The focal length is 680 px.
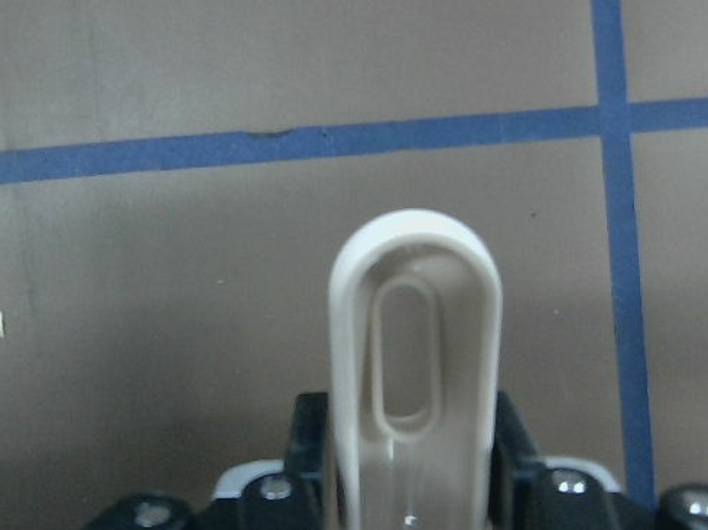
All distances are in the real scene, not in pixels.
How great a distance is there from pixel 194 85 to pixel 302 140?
0.04 metres

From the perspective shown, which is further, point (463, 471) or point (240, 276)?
point (240, 276)

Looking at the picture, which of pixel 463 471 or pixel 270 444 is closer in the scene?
pixel 463 471

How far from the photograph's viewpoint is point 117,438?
0.701ft

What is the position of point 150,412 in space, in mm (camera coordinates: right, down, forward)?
(-64, 47, 214)

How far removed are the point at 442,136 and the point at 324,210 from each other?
4.4cm

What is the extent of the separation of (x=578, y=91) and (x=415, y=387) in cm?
10.8

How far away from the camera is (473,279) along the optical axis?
14.6 centimetres

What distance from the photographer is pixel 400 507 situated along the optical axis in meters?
0.17

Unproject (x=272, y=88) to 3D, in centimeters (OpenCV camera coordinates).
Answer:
(-2.5, -5.5, 21.1)

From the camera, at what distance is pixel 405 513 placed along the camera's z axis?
0.541 feet

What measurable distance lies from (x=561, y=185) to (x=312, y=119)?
0.08 m

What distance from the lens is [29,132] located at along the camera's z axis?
207 mm

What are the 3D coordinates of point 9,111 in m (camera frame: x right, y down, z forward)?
(-0.105, -0.047, 0.207)

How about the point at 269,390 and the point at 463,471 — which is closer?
the point at 463,471

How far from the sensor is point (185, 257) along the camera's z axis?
0.21 m

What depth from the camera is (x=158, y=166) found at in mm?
210

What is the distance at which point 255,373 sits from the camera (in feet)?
0.70

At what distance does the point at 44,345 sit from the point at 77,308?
16 millimetres

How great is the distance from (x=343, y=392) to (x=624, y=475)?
0.436 feet

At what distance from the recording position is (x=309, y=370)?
216 mm
